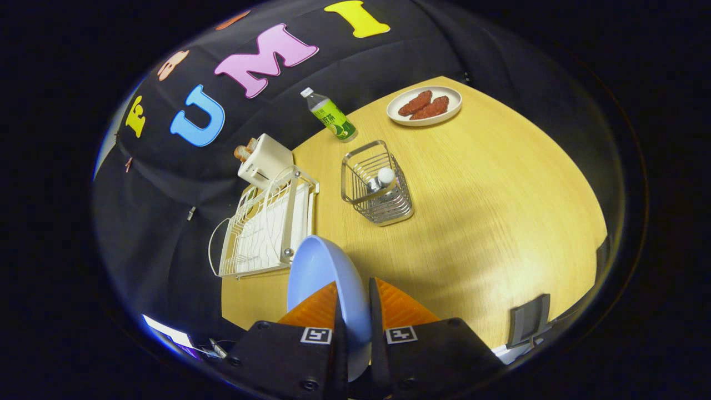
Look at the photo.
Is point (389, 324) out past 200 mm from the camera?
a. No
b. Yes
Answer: a
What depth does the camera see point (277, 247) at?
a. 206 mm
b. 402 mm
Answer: b
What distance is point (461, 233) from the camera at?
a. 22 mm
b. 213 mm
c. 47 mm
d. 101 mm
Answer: b
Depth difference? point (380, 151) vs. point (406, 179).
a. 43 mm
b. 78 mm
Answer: b
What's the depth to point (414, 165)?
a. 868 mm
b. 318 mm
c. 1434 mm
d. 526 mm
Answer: b
